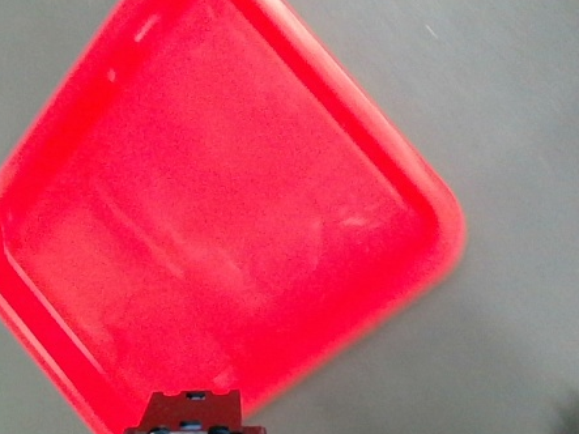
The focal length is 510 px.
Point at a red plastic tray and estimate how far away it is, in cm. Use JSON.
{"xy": [207, 215], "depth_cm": 37.5}
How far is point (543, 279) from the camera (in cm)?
30.9
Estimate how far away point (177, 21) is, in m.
0.347
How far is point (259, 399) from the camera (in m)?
0.367
